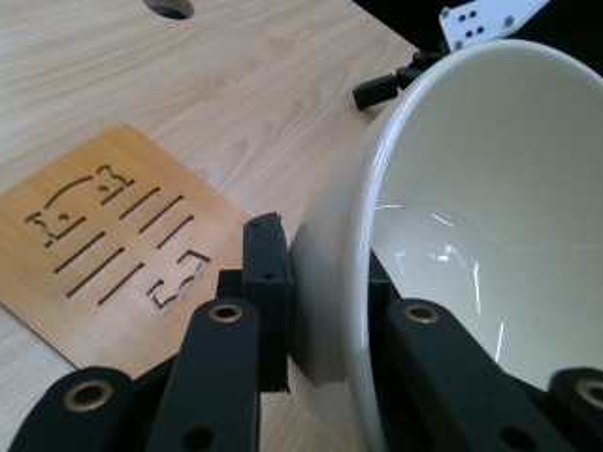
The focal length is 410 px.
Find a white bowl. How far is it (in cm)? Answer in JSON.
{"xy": [496, 189], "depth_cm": 17.7}
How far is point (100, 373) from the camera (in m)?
0.06
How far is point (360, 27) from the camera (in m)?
0.50
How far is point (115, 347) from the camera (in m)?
0.21
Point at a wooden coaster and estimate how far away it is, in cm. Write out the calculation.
Position in the image: (98, 247)
Endpoints: (30, 327), (172, 158)
Size in pixels = sqrt((172 - 30)^2 + (327 - 158)^2) = 221 px
Physical size ≈ 13.8 cm
Distance = focal length * physical size / size in pixels = 410 * 13.8 / 221 = 25.6 cm
